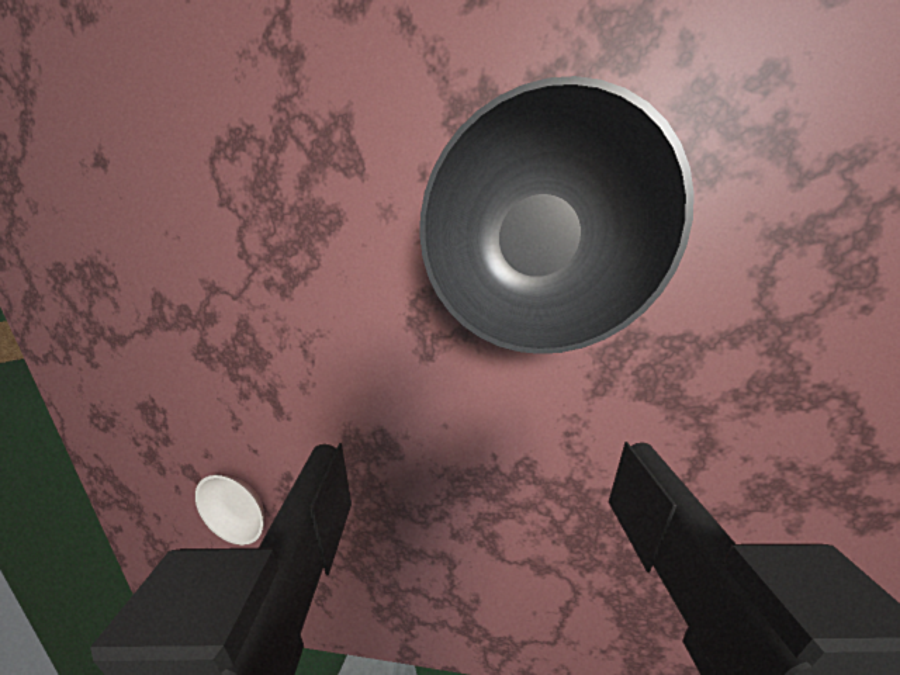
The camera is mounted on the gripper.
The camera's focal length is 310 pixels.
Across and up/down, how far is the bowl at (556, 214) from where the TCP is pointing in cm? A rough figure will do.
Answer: 6 cm right, 7 cm up
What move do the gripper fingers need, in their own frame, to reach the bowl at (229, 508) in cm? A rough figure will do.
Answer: 24 cm left, 22 cm down, 16 cm forward
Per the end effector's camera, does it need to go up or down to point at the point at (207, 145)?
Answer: up
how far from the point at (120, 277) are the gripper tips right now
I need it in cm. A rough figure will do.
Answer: 38 cm
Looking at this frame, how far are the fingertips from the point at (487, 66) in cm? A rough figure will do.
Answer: 22 cm
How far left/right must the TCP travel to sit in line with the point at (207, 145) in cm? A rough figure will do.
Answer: 19 cm left
